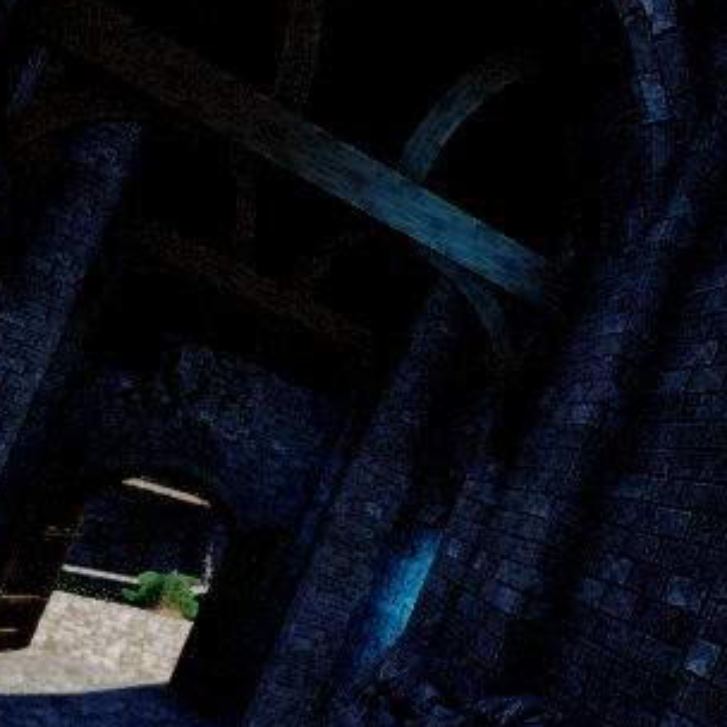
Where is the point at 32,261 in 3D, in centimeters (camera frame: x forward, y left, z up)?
(1081, 410, 113)

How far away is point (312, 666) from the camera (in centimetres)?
1104

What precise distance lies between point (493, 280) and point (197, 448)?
9.00 metres

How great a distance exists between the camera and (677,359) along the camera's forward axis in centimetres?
518

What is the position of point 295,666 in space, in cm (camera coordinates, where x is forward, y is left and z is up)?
(1099, 99, -454)

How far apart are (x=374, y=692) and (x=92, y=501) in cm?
3030

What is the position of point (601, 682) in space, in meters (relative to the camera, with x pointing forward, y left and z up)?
(4.27, -1.46, -1.95)

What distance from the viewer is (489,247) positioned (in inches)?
256

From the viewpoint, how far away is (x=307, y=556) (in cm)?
1371

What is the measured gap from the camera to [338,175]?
6281 mm

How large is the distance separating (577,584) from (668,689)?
4.39 ft

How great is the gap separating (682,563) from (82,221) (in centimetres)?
918

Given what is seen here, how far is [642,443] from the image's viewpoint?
510 cm

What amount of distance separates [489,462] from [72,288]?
6730 mm

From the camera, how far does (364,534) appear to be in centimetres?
1139

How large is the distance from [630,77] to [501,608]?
4.05 m

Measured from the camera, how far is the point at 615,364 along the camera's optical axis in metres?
5.49

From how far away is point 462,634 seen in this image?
570 centimetres
